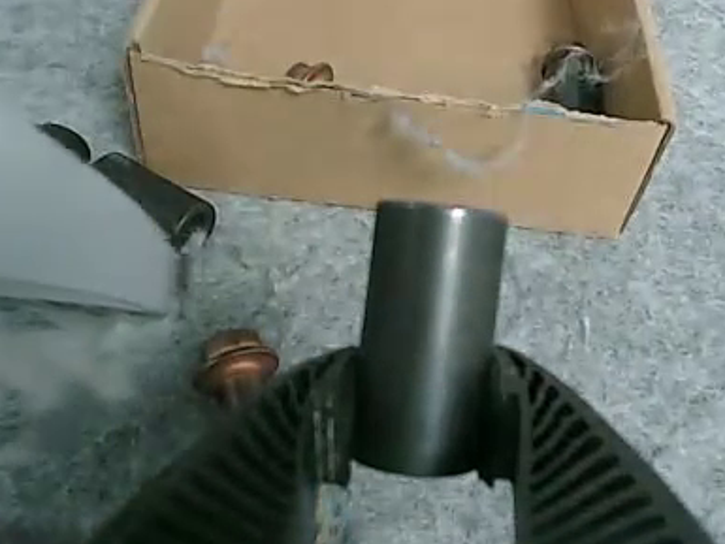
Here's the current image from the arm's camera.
camera depth of the upright black sleeve at <430, 320>: 12 cm.
camera depth of the spot at pixel <693, 313>: 25 cm.
camera depth of the spot at pixel <716, 108>: 32 cm.
camera depth of the spot at pixel <464, 32>: 33 cm.
